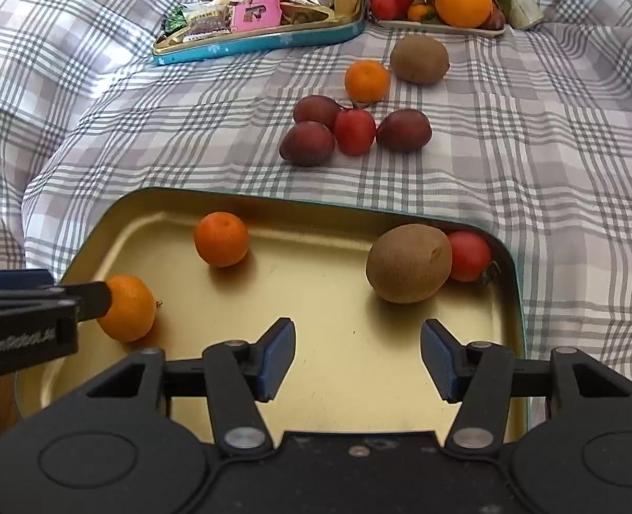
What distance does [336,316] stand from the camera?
9.88 inches

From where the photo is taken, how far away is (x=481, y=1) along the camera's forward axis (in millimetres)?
365

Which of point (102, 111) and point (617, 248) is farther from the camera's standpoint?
point (102, 111)

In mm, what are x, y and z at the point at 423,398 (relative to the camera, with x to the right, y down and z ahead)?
(61, 84, 214)

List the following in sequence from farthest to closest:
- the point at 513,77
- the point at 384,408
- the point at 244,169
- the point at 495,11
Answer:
1. the point at 495,11
2. the point at 513,77
3. the point at 244,169
4. the point at 384,408

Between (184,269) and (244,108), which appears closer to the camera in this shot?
(184,269)

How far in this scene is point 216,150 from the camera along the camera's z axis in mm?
339

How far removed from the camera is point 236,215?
293 mm

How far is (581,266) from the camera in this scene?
222 mm

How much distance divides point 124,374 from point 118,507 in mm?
44

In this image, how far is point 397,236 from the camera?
229mm

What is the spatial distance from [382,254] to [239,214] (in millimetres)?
118

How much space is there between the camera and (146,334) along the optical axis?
0.845 ft

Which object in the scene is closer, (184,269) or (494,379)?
(494,379)

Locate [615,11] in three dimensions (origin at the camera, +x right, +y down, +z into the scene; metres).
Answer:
(0.365, -0.304, 0.301)

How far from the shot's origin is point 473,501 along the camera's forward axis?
0.140 ft

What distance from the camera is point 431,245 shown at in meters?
0.221

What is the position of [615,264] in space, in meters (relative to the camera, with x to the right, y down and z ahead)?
(0.212, 0.009, 0.219)

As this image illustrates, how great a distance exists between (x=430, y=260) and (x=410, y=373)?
0.228 ft

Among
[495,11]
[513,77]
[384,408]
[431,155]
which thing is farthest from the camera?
[495,11]

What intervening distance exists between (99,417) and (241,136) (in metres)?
0.319

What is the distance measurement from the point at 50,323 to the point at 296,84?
0.350 m

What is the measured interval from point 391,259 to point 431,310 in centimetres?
4.8
